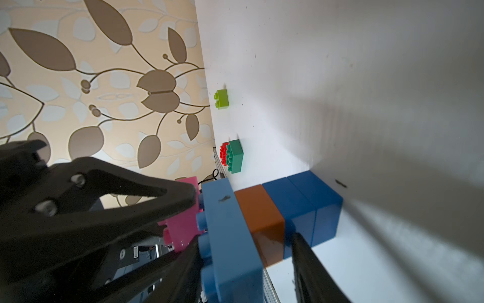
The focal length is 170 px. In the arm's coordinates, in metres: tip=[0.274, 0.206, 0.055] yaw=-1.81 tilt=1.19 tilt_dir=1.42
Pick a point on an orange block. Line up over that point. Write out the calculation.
Orange block: at (264, 220)
Going straight down, the gripper lands at: (323, 214)
Offset right in the picture ≈ 0.005 m, after correcting for the viewing angle (in raw pixels, the point is left of the landing spot)
Offset up in the picture ≈ 0.023 m, after correcting for the viewing angle (in raw pixels, the point is below the landing spot)
Picture right, in the arm's axes = (cos(yaw), sin(yaw)) = (cos(-1.81), sin(-1.81)) = (-0.237, -0.972)
Picture up, in the arm's axes = (-sin(yaw), cos(yaw)) = (0.972, -0.237)
Move = offset right × picture right + offset up × picture up = 0.005 × (-0.237, -0.972) + 0.023 × (0.972, -0.237) = (0.021, -0.010) m
Target = tip + move = (0.274, 0.206) + (0.021, -0.010) = (0.295, 0.196) m
Distance to move = √(0.021² + (-0.010)²) = 0.023 m
Lined up already (within 0.02 m)? 0.023 ≥ 0.02, so no
